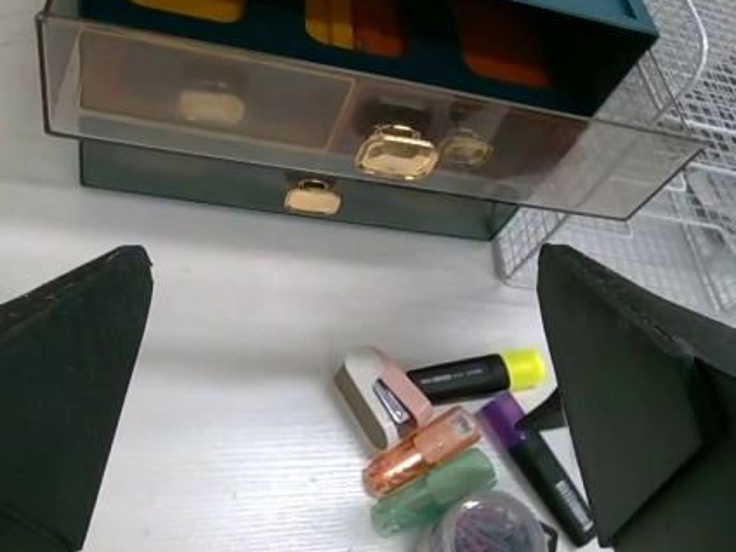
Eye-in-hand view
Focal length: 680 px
Operator: When the wrist drifts left in the image from above the yellow cap near column 525, row 365, is it going toward or away from the gold knob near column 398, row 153?
Robot: toward
Operator: The yellow cap near column 525, row 365 should sit in the middle of the final image. Adding canvas is not allowed, only trimming: which side, right or left?
Robot: left
Operator: Suppose a sound pulse were emitted from the camera. Which would it hit sooner, the gold knob or the yellow cap near column 525, row 365?
Robot: the gold knob
Operator: If the lens is focused on the gold knob, should I tell the photographer to turn the focus farther or nearer to sharpen the yellow cap near column 525, row 365?
Robot: farther
